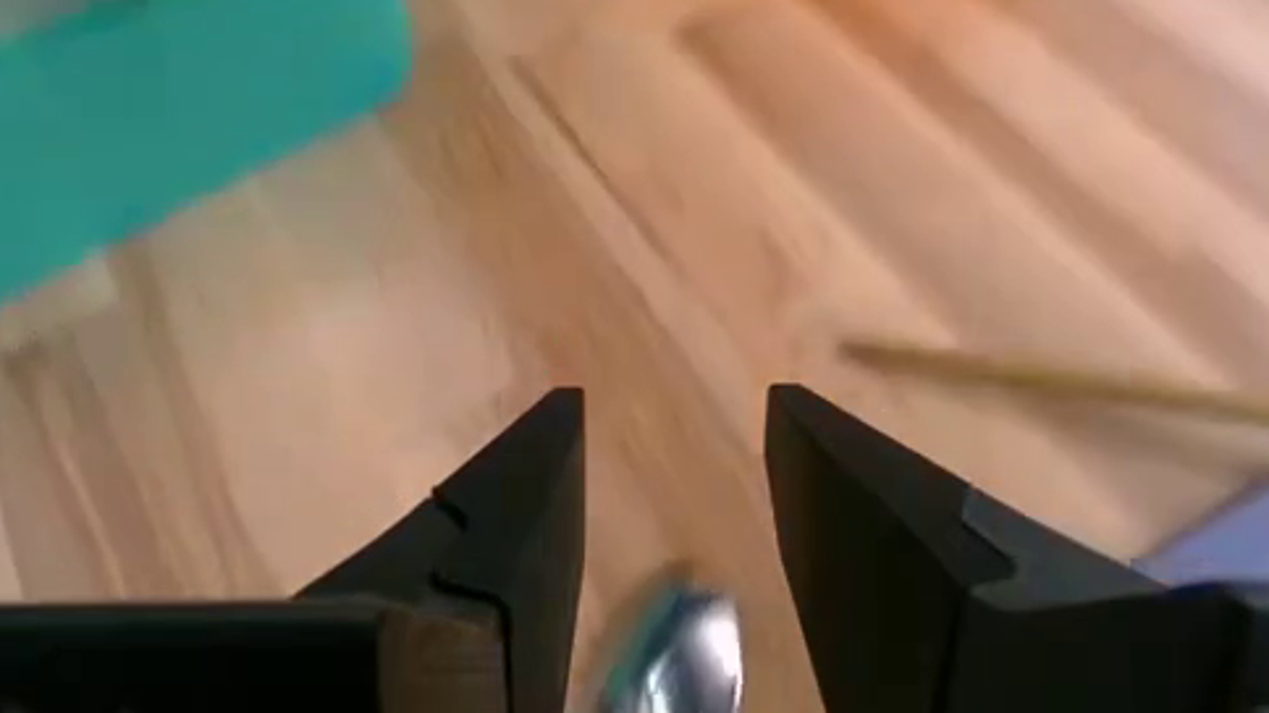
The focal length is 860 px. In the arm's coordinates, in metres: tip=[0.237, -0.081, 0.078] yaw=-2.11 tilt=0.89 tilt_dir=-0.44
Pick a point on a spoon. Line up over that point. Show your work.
Spoon: at (669, 664)
Spot straight below the gripper: (696, 572)
Error right in the picture: about -0.007 m
Error up in the picture: about -0.019 m
Picture right, in the arm's axes = (cos(yaw), sin(yaw)) = (cos(-2.11), sin(-2.11)) = (-0.513, -0.858)
Picture up, in the arm's axes = (-sin(yaw), cos(yaw)) = (0.858, -0.513)
Move = error right * picture right + error up * picture up = -0.007 * (-0.513, -0.858) + (-0.019) * (0.858, -0.513) = (-0.013, 0.016) m
Goal = tip + move = (0.237, -0.081) + (-0.013, 0.016) = (0.224, -0.065) m
Distance to move = sqrt((-0.013)^2 + 0.016^2) = 0.021 m
Lined up before moving (within 0.02 m)? 0.021 >= 0.02, so no
